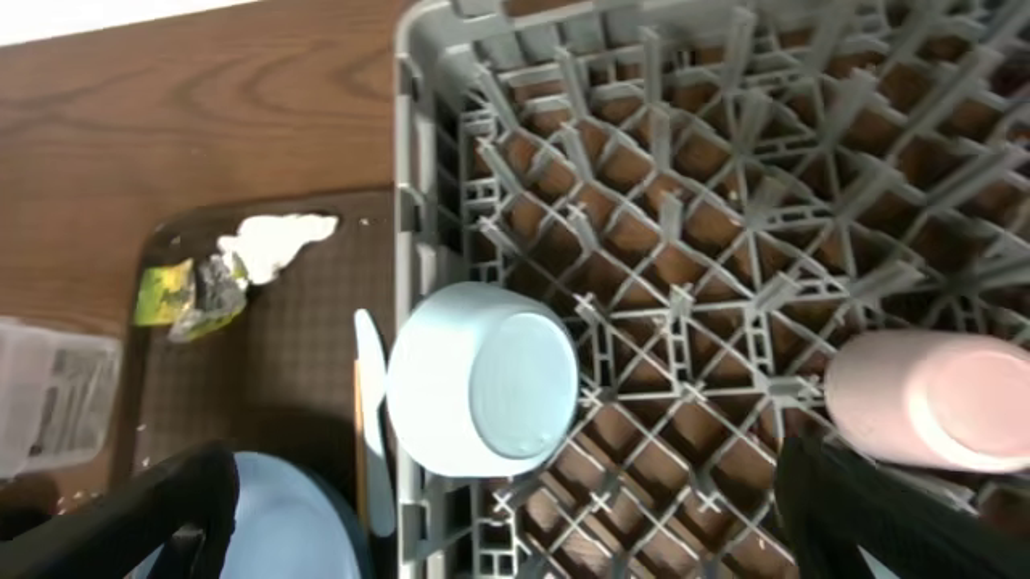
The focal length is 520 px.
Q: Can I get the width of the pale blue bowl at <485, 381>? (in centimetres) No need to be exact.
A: I'd put it at 11 cm.
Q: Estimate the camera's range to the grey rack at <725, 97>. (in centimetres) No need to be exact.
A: 37 cm or so.
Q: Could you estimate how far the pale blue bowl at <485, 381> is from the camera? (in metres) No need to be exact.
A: Approximately 0.27 m.
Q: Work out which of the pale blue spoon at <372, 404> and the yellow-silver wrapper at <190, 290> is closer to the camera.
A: That's the pale blue spoon.
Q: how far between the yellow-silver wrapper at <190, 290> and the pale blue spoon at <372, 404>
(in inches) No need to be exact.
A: Roughly 8 in.
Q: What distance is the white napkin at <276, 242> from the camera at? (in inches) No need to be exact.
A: Approximately 17 in.
